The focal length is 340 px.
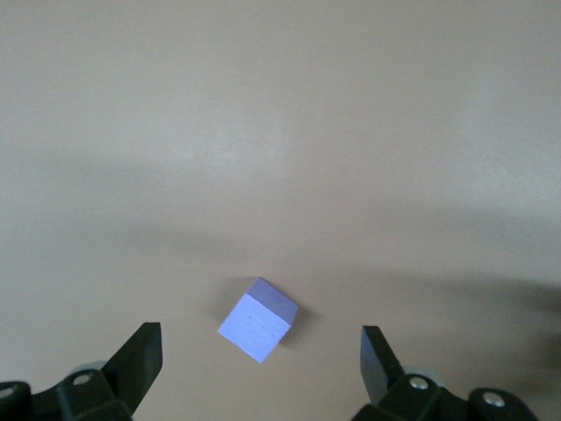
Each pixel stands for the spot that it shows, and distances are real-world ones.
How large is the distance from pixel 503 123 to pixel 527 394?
0.310m

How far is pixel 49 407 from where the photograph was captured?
0.325 ft

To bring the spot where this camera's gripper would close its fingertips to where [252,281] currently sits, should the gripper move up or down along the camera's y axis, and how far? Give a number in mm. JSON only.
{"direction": "down", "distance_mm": 24}

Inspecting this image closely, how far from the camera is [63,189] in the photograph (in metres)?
0.466

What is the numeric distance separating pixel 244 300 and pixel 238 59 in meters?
0.283

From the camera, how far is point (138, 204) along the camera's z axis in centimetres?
44.9

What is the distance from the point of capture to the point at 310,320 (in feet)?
1.393

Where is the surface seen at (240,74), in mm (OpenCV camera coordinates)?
(-51, -169, 408)

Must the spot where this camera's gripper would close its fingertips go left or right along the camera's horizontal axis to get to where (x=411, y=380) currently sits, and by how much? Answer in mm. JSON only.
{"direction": "right", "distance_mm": 51}

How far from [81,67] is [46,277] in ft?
0.977

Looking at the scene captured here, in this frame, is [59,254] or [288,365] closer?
[288,365]

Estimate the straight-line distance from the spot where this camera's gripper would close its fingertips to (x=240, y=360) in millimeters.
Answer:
315

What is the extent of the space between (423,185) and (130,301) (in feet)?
1.344

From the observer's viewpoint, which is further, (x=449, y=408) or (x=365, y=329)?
(x=365, y=329)

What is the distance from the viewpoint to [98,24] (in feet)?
1.421

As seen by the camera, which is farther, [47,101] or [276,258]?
[47,101]

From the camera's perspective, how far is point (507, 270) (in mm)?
379

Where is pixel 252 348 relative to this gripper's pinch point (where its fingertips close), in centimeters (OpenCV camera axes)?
(-2.3, 8.7, 21.3)

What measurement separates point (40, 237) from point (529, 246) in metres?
0.628

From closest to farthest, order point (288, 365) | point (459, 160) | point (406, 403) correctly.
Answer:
point (406, 403) < point (459, 160) < point (288, 365)

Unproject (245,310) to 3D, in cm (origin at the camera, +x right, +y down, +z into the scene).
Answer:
(-4.1, 10.5, 37.4)

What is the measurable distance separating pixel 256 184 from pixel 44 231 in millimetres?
318

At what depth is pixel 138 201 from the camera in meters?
0.449

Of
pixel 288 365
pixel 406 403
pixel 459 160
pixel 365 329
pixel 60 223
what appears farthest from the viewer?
pixel 60 223

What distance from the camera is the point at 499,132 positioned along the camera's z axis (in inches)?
14.41

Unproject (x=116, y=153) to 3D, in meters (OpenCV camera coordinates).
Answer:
(-0.221, -0.080, 0.447)

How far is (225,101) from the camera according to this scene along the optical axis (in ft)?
1.360
